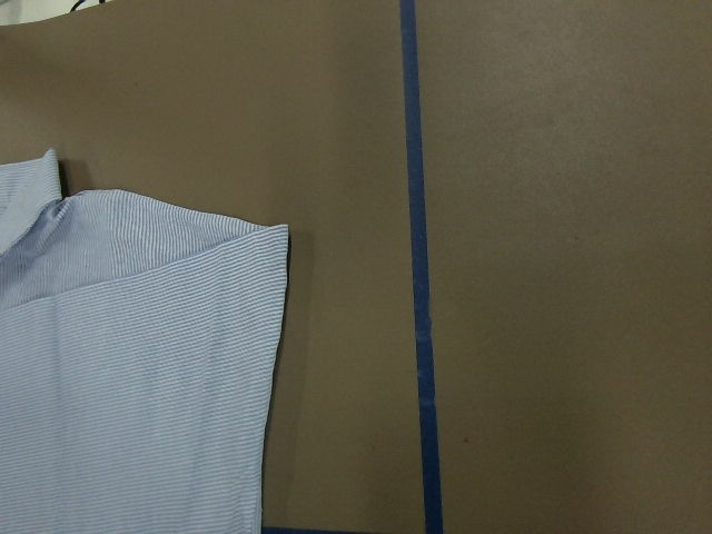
**Question:** Tell me the distance from the viewpoint to the spot at 523,245. Answer in a sentence.
**Answer:** The camera is separated from the spot at 523,245 by 30.1 centimeters.

**Question:** Tell me the distance from the viewpoint to the spot at 524,391. Answer in a sentence.
**Answer:** The camera is separated from the spot at 524,391 by 28.8 centimeters.

**Question:** Tell me the distance from the viewpoint to the spot at 57,115. Answer in a sentence.
**Answer:** The camera is separated from the spot at 57,115 by 41.9 centimeters.

